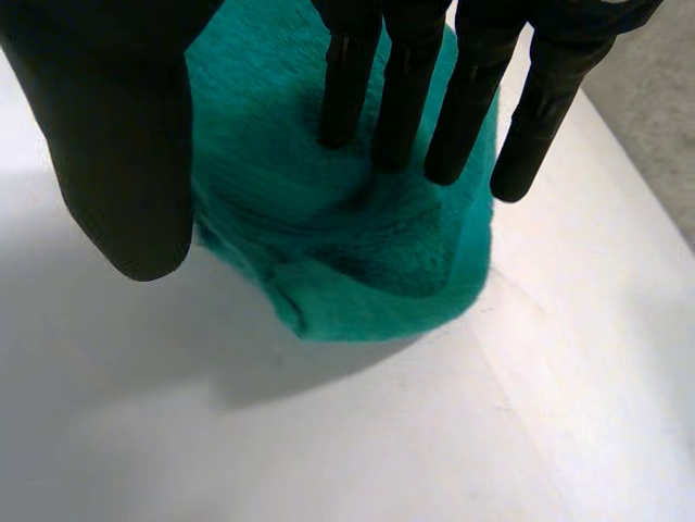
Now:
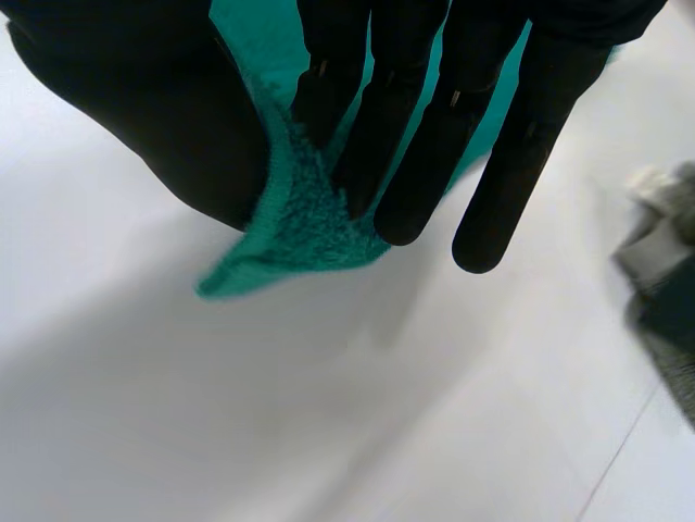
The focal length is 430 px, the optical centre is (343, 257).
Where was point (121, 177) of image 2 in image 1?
[304, 493]
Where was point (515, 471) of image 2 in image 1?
out of view
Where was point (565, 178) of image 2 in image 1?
[675, 450]
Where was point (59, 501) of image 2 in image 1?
out of view
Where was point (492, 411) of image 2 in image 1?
out of view
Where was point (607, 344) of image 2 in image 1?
out of view
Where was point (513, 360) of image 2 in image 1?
out of view
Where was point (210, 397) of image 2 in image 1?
out of view
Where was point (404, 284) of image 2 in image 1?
out of view
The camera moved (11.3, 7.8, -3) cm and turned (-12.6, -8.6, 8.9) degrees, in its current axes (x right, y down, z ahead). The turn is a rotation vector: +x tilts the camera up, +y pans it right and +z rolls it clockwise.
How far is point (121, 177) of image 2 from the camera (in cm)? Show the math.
Same point in image 1: (304, 493)
Lens distortion: small
Corrected for the turn = (304, 493) rotated by (12.6, 8.6, -8.9) degrees = (396, 380)
Shift in x = 396 - 121 = 275 px
Pixels from centre = 396 - 343 = 53 px
Depth = (focal length × move right - pixels from centre × move ahead) / shift = (430 × 11.3 - 53 × (-3)) / 275 = (4859 - (-159)) / 275 = 5018 / 275 = 18.2 cm
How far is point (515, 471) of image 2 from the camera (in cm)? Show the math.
Same point in image 1: out of view, so can't triangulate
Depth by eye ≈ 20.4 cm
